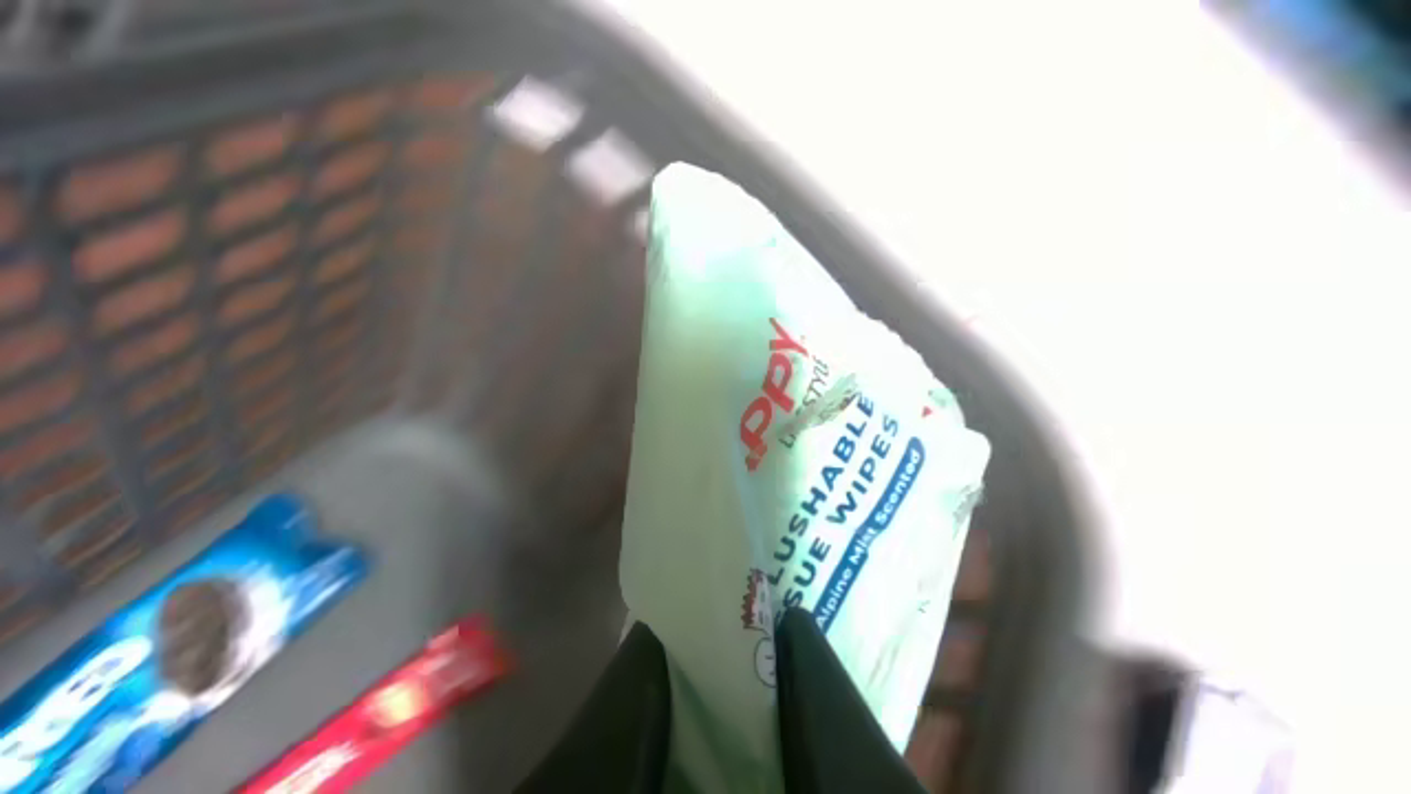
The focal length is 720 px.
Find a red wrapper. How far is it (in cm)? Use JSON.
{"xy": [378, 717], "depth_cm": 31.1}
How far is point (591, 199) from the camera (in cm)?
28.4
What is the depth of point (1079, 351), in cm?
51.8
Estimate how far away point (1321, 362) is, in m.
0.451
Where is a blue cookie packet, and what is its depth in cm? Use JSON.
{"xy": [164, 649], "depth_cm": 27.8}
